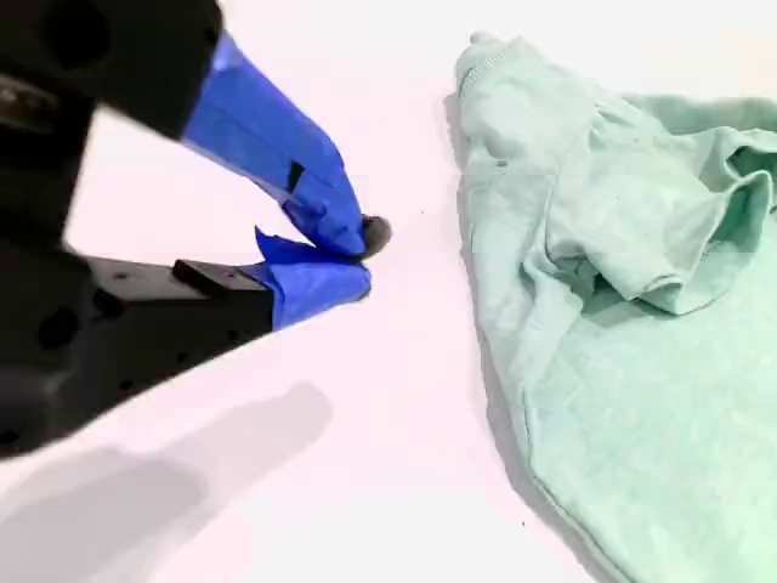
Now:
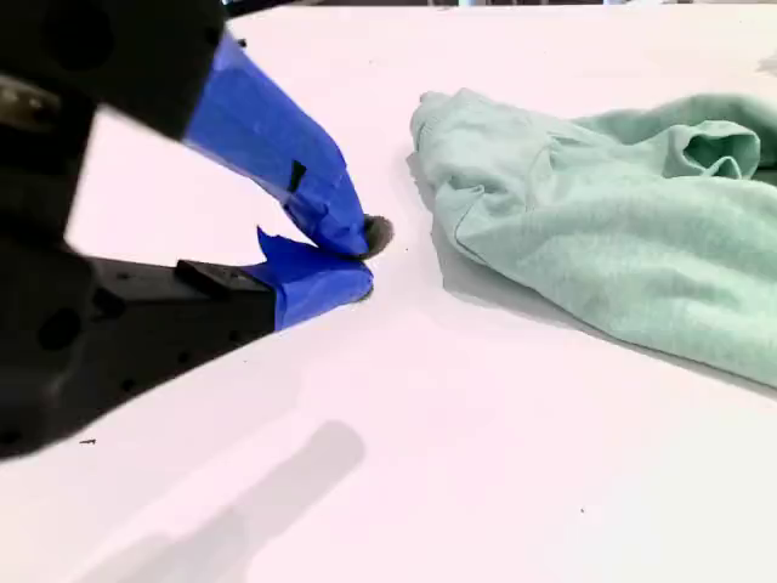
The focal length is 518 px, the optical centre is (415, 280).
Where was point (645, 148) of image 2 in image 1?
[689, 143]
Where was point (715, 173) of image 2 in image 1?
[748, 184]
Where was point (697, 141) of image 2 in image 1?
[742, 150]
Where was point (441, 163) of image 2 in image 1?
[480, 119]
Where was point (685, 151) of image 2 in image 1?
[728, 158]
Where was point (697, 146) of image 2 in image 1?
[741, 154]
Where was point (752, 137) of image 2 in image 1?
out of view
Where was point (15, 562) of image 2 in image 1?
out of view
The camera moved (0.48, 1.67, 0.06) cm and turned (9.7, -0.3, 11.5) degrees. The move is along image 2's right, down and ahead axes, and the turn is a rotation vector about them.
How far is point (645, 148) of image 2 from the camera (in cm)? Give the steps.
Match in image 1: (689, 143)
Lens distortion: too large to triangulate
Depth by eye ≈ 23.3 cm
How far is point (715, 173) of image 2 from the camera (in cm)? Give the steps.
Match in image 1: (748, 184)
Lens distortion: too large to triangulate
Depth by eye ≈ 19.6 cm
